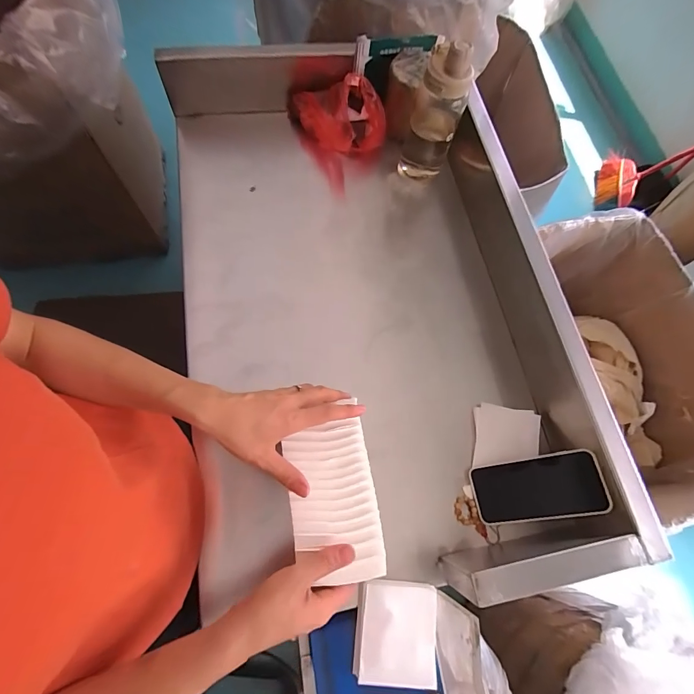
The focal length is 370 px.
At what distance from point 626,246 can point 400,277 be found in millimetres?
588

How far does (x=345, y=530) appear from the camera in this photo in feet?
1.322

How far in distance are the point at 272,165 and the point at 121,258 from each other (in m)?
1.141

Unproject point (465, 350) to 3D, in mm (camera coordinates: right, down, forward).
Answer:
(188, 6, 594)

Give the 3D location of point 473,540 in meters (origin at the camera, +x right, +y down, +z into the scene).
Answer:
(0.167, 0.256, 0.498)

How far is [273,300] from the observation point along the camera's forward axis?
0.604 m

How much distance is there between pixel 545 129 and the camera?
56.82 inches

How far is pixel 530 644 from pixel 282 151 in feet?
3.801

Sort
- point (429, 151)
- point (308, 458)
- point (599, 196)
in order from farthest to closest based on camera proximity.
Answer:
point (599, 196) → point (429, 151) → point (308, 458)

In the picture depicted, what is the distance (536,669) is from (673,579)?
117.0 cm

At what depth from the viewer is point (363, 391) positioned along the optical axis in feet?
1.851

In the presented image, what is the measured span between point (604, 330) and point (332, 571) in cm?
91.4

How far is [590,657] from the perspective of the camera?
622 mm

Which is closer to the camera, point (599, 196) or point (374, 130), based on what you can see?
point (374, 130)

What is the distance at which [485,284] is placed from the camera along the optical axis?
2.099ft

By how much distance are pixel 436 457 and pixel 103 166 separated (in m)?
1.261

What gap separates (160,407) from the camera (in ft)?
1.221

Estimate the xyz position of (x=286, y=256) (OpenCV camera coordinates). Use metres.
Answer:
(-0.102, -0.153, 0.636)

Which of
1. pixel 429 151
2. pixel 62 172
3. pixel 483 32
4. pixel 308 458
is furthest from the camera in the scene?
pixel 62 172

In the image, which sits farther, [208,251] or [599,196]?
[599,196]

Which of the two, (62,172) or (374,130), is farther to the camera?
(62,172)

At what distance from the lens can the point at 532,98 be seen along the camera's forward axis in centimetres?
140.0

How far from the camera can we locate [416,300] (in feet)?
2.082
